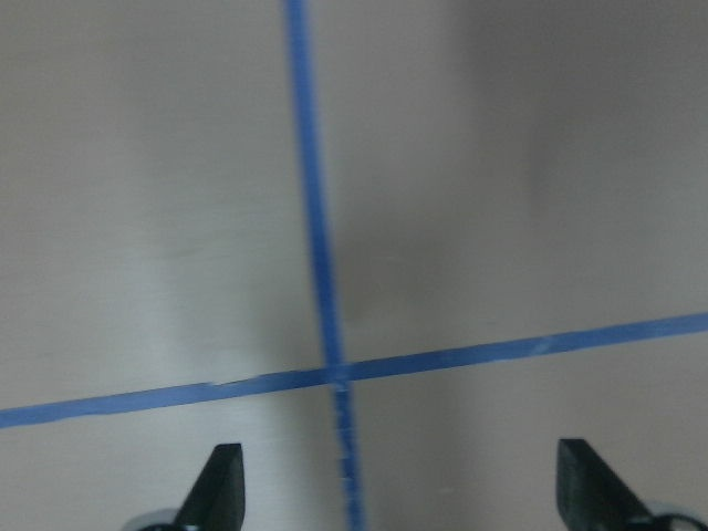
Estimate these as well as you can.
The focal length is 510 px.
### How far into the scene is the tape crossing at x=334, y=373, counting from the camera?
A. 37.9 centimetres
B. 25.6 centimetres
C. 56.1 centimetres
B

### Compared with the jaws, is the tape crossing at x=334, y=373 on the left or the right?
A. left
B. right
A

